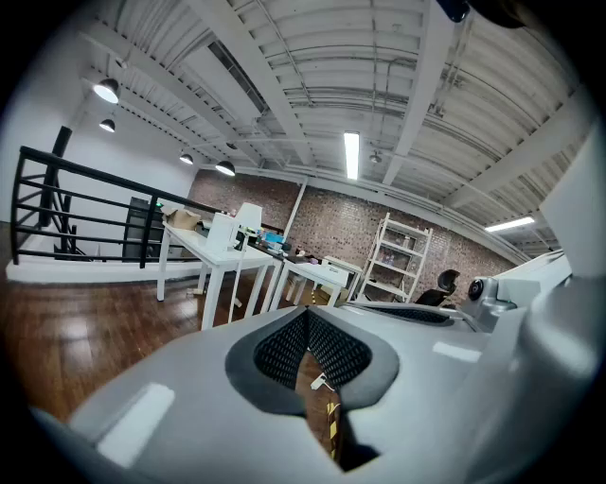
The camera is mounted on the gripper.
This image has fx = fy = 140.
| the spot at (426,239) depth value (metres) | 2.83 |
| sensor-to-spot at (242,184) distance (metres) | 4.41 |
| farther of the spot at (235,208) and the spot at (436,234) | spot at (235,208) |
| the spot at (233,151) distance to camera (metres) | 4.16 |
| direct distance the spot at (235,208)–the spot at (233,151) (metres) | 2.00 |
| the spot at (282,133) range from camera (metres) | 2.69 |
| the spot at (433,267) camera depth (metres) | 2.71 |
